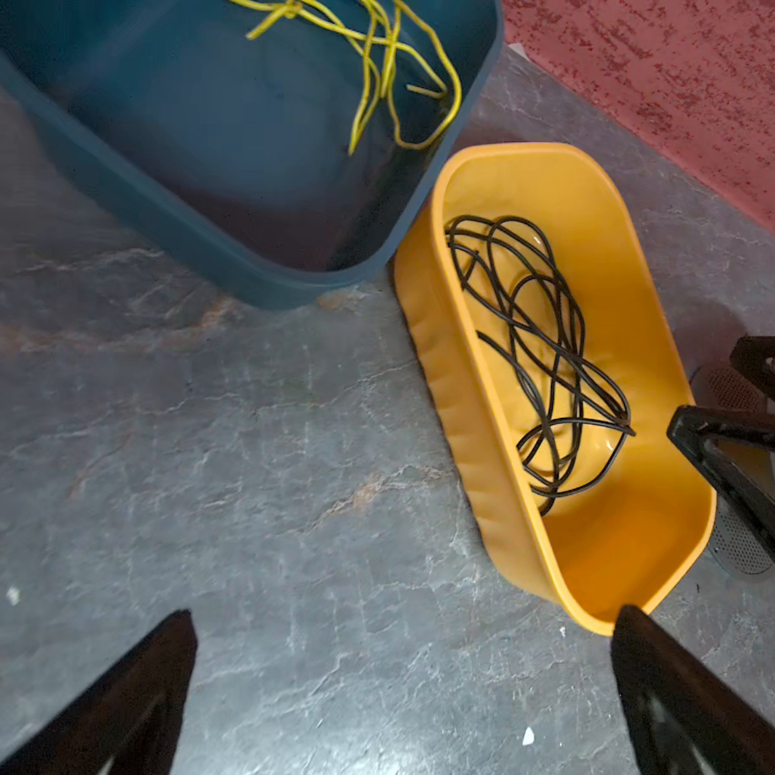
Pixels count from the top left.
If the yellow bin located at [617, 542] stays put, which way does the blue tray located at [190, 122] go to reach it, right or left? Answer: right
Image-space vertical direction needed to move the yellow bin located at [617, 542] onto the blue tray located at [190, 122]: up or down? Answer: up
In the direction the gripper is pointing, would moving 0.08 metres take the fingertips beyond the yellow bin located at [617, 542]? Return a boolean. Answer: false
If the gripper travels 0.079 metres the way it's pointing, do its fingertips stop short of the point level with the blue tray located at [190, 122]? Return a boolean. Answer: true
